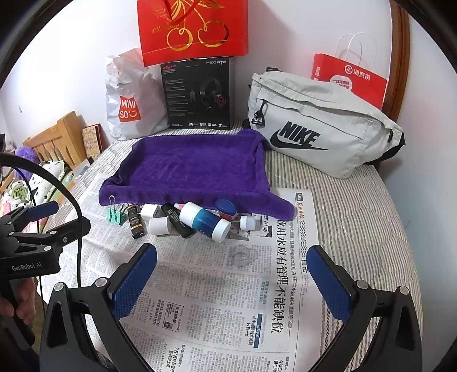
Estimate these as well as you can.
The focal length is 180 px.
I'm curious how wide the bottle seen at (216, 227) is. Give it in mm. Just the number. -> 33
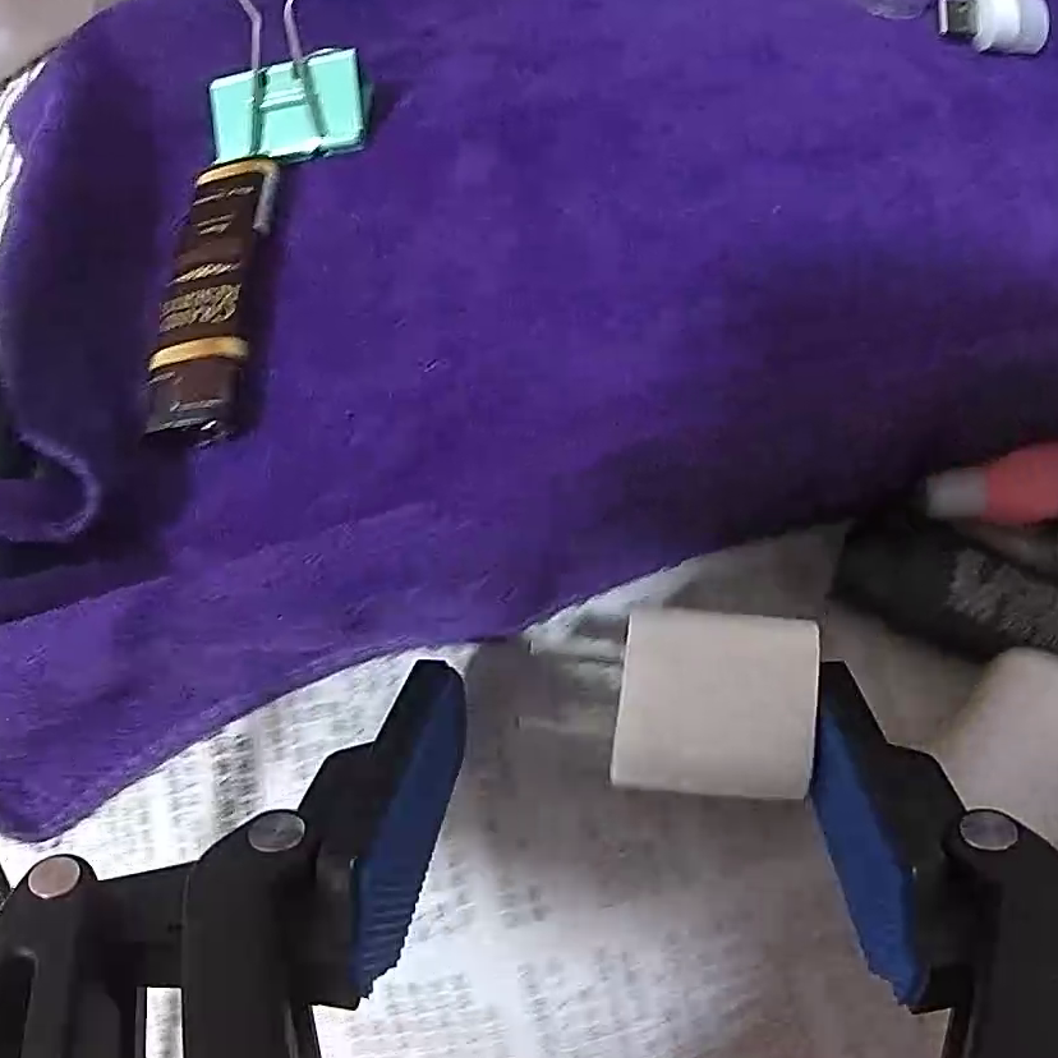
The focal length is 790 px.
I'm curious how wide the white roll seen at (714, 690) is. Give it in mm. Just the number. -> 27
